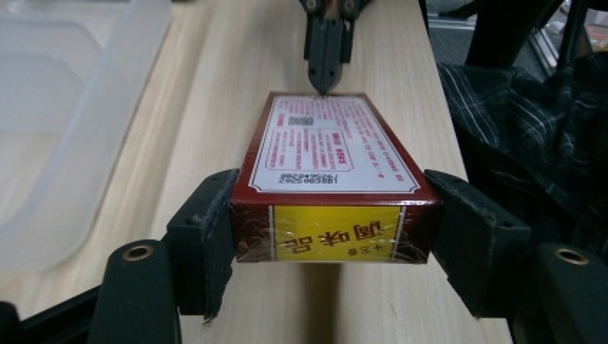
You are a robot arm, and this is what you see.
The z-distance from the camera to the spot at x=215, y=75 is 22 cm.
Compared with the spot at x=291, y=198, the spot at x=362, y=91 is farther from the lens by 14 cm.
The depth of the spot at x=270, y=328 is 14 cm.
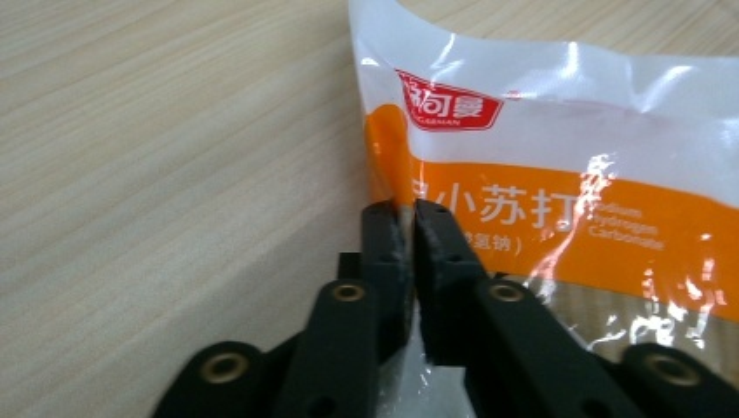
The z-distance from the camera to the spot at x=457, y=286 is 8 cm.
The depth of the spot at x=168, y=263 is 12 cm.
